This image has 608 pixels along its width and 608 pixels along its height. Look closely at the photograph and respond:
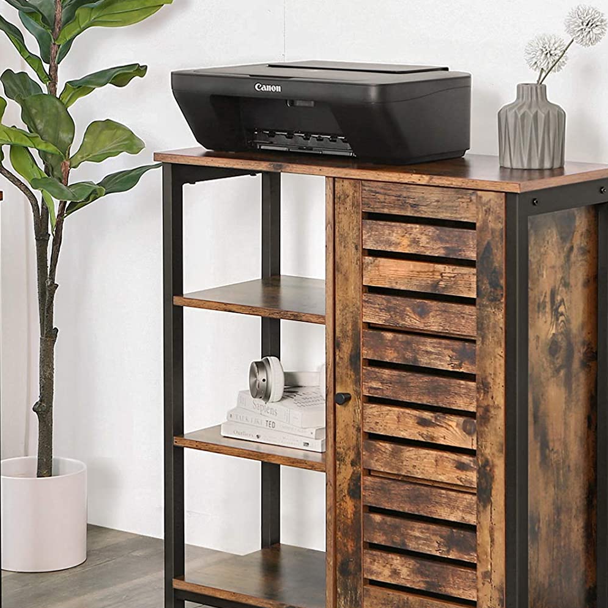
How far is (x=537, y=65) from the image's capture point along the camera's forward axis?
537 centimetres

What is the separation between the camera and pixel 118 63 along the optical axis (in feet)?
22.9

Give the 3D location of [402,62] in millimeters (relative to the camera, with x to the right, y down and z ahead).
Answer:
(223, -548, 6075)

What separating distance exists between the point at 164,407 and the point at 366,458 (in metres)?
0.72

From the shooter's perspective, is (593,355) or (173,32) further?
(173,32)

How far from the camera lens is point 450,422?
16.9 ft

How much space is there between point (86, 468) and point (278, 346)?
3.12 feet

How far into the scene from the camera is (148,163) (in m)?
6.96

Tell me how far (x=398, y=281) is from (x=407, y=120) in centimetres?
31

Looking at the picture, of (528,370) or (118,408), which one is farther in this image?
(118,408)

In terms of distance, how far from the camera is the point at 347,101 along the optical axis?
5.12m

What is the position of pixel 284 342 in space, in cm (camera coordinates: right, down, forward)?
(-5, 9, 655)

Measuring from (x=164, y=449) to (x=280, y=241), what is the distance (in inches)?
31.0

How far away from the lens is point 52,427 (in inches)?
284

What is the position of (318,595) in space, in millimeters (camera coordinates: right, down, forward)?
(32, 622, 5694)

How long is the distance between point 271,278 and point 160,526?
110cm

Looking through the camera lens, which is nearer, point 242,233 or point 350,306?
point 350,306

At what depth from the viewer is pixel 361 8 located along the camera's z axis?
6170 mm

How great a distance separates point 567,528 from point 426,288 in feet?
2.02

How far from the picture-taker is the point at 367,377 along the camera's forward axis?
209 inches

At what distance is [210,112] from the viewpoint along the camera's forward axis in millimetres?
5568
